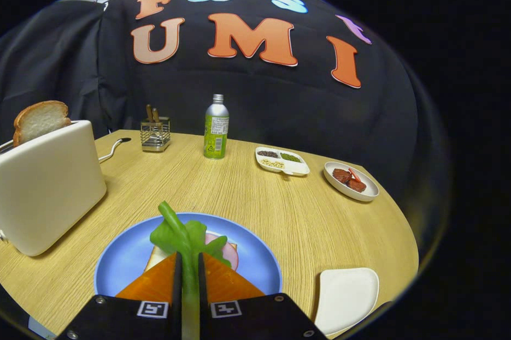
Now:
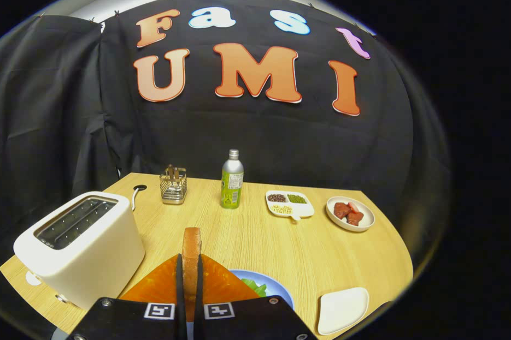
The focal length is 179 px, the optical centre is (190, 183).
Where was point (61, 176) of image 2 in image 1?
hidden
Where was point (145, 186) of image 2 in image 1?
[129, 139]
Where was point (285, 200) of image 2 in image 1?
[277, 156]
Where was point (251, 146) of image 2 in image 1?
[242, 104]
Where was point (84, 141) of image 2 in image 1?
[77, 102]
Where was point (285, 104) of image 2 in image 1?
[279, 67]
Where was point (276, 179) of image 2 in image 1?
[269, 141]
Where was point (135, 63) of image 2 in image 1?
[132, 32]
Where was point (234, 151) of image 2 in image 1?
[218, 95]
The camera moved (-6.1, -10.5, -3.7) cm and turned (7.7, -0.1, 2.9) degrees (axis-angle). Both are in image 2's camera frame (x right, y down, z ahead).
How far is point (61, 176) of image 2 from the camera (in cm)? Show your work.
In image 1: hidden, so can't triangulate
Depth by eye ≈ 74.2 cm
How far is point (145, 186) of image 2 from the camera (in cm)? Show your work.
In image 1: (129, 139)
Lens distortion: too large to triangulate
Depth by eye ≈ 72.2 cm
